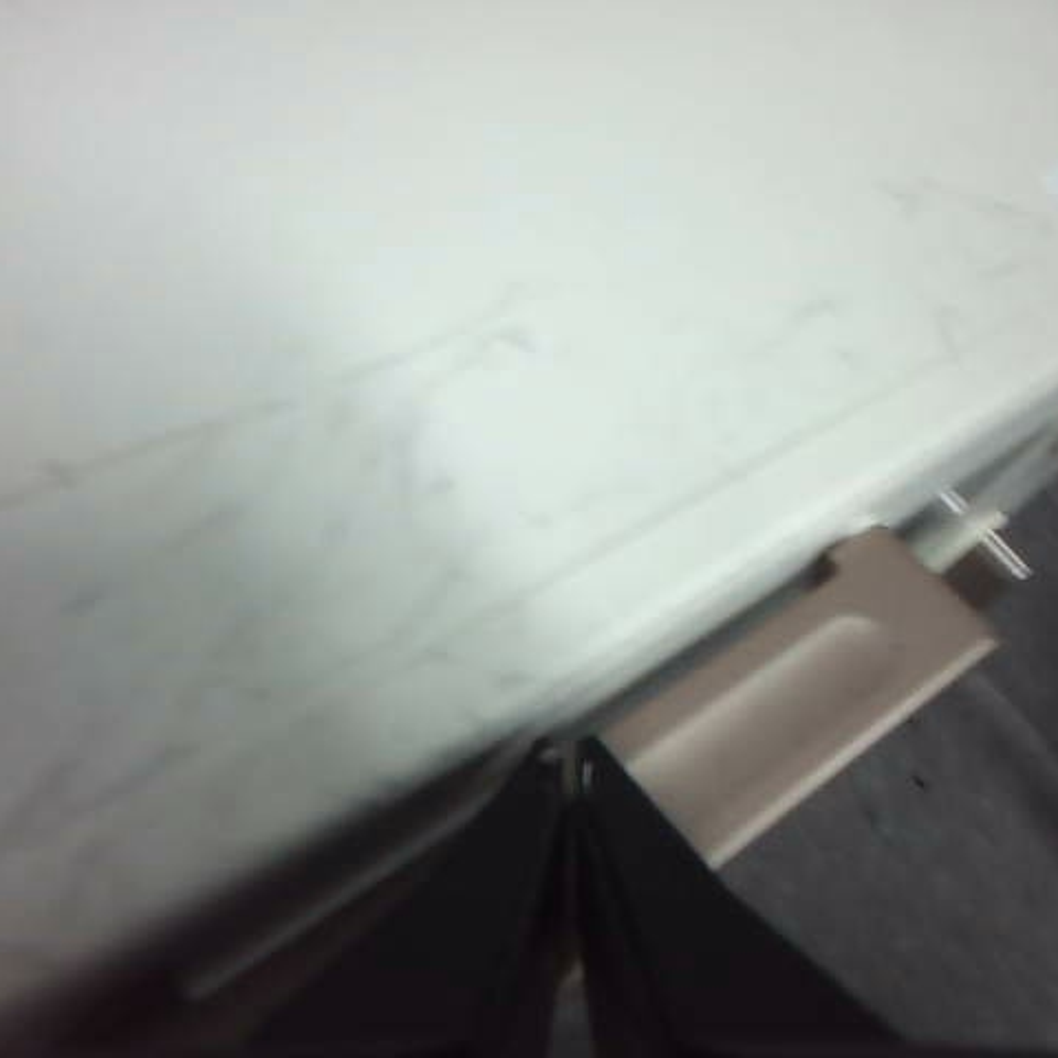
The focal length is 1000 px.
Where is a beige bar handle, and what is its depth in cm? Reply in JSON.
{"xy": [765, 717], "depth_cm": 14.0}
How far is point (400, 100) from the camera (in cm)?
17.1
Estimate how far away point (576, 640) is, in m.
0.126
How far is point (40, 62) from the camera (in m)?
0.159
